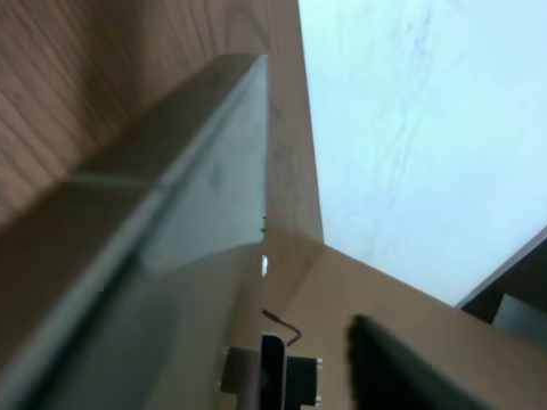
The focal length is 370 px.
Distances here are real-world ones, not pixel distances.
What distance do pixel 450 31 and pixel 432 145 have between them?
0.18m

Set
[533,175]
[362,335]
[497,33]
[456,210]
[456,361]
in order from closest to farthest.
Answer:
[362,335] → [497,33] → [533,175] → [456,210] → [456,361]

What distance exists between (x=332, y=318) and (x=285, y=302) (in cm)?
12.6

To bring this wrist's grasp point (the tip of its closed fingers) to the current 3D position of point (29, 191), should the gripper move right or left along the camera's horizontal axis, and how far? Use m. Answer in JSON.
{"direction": "left", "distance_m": 0.157}

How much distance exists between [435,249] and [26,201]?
27.77 inches

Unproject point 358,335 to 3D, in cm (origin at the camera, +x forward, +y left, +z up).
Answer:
(9.2, -2.1, -3.2)

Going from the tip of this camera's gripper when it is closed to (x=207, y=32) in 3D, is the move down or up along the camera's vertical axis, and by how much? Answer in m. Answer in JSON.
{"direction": "up", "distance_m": 0.184}

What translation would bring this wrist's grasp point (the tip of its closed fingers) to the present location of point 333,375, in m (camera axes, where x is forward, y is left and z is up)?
(0.789, -0.147, -0.371)

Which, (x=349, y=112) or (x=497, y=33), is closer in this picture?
(x=497, y=33)

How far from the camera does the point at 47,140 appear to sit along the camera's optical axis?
0.23 meters

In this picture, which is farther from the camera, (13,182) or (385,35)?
(385,35)

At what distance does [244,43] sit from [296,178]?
320 mm

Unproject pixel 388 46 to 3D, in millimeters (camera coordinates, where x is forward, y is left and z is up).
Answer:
(412, -125, 175)

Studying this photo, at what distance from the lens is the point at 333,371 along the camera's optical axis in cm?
88.9

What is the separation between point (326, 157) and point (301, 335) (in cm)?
50.1

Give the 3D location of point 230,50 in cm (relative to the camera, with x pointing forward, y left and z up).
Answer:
(35.4, 4.2, 14.9)

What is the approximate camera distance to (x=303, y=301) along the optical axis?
1003mm

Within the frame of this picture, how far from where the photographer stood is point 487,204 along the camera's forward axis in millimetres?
550

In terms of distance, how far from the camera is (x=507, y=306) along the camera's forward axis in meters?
0.89

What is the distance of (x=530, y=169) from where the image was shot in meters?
0.45

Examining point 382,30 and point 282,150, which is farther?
point 282,150

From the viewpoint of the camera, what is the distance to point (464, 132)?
45.9cm

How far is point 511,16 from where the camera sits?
32.4cm

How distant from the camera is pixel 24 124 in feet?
0.71

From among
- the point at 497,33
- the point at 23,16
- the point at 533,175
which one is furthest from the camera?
the point at 533,175

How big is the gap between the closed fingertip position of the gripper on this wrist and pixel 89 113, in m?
0.22

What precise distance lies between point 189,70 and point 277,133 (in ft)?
0.70
